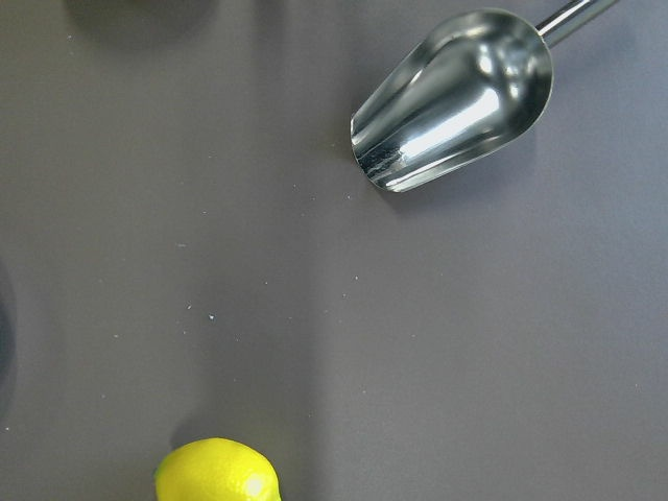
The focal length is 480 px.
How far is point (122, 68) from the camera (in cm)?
39.8
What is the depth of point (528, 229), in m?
0.37
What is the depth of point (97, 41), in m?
0.40
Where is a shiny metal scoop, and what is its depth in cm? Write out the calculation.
Location: (453, 98)
Opposite edges: (433, 31), (529, 126)
Apparent size = √((529 - 433)² + (126 - 31)²) = 135 px
Real size ≈ 9.7 cm
Depth = focal length · real size / apparent size = 480 · 9.7 / 135 = 34.5 cm
